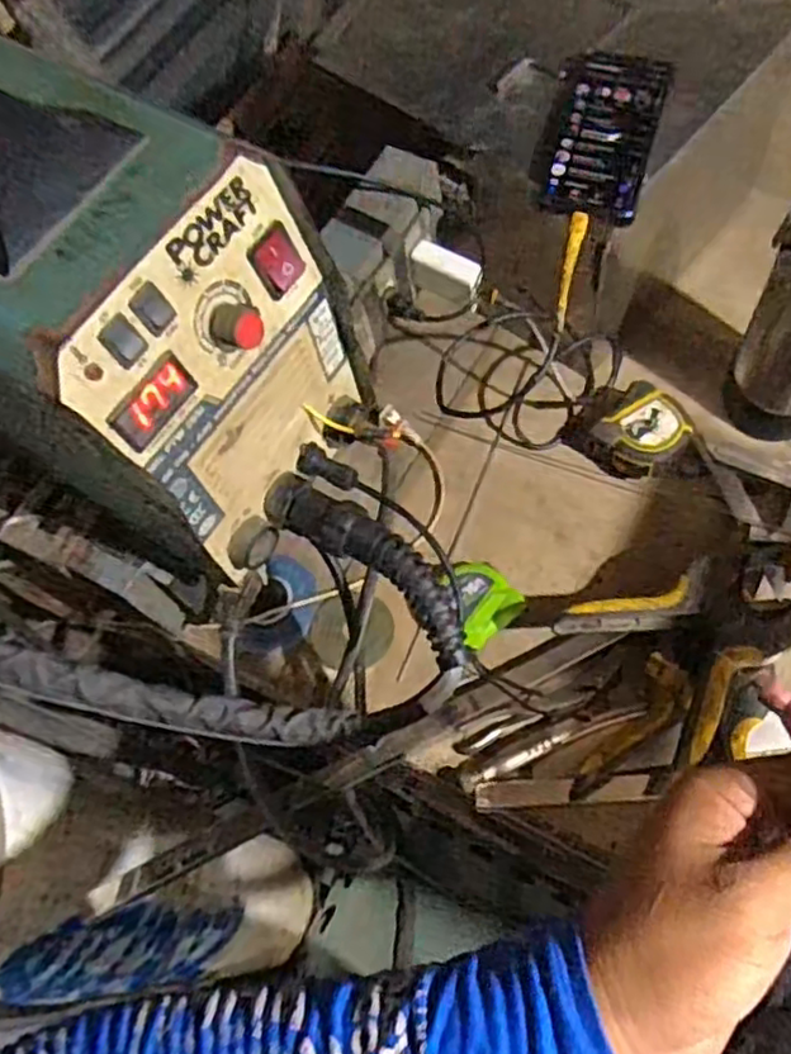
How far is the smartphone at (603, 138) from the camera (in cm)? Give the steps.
Edges: (618, 52), (571, 215)
Physical size across the view ≈ 13.1 cm
Size in the image = √((618 − 571)² + (215 − 52)²) = 170 px
Focal length ≈ 820 px
Distance = focal length × physical size / size in the image = 820 × 13.1 / 170 = 63.2 cm
